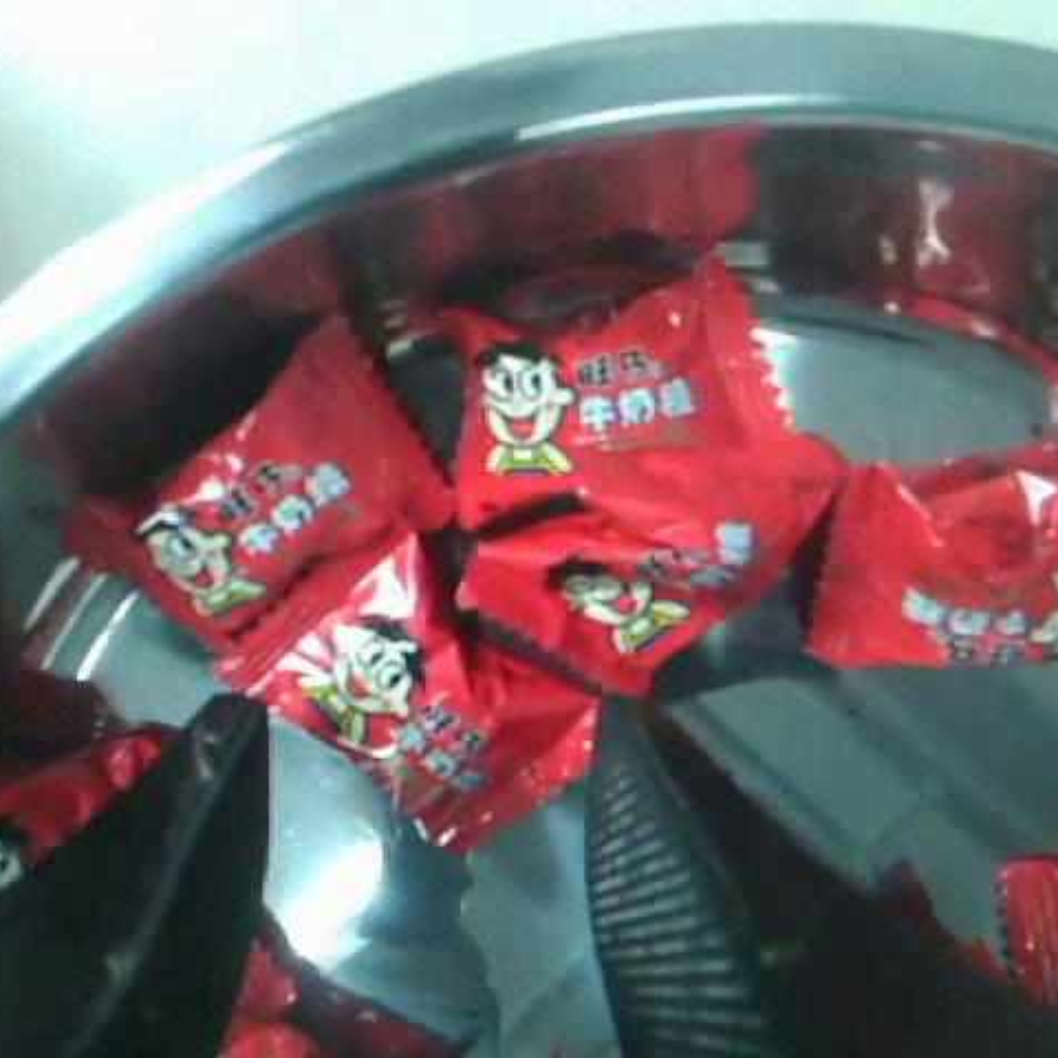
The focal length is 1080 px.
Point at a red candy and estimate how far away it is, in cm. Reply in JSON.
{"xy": [968, 560], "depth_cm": 12.0}
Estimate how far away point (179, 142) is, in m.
0.14
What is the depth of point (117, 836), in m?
0.09
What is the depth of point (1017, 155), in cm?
9.9
